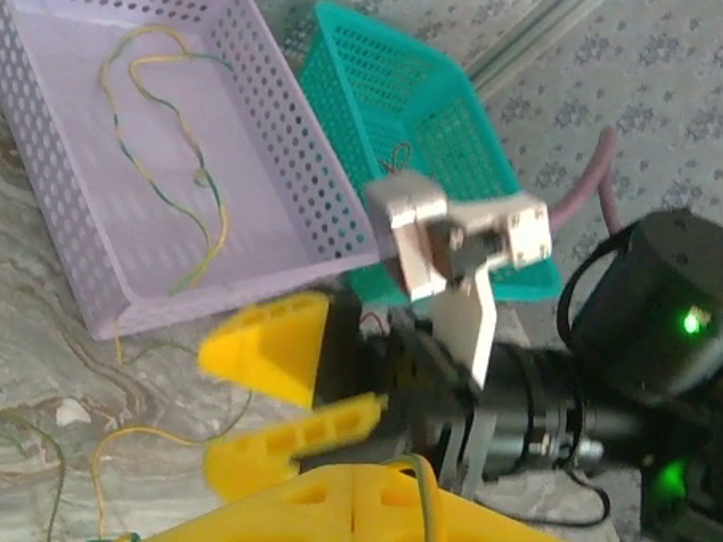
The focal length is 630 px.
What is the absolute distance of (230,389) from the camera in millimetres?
486

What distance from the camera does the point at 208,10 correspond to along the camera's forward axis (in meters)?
0.638

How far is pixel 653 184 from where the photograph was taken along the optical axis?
78.6cm

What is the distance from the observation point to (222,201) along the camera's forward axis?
0.569 metres

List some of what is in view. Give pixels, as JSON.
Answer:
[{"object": "yellow-green wire", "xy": [184, 137]}]

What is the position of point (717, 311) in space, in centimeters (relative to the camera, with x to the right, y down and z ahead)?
(12.3, 1.4, 21.9)

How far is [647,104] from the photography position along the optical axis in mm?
790

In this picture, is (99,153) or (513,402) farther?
(99,153)

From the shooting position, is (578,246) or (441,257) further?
(578,246)

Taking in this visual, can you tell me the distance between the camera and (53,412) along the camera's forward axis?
39.1 cm

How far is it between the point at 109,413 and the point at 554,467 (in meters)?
0.290

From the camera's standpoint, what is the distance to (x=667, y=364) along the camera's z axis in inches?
9.33

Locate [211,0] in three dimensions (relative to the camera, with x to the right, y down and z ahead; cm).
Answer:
(-15.4, -27.6, 63.1)

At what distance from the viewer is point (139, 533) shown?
39.0 centimetres

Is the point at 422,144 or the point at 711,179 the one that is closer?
the point at 711,179

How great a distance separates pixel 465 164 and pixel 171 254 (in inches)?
16.81

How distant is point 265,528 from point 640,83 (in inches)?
33.56
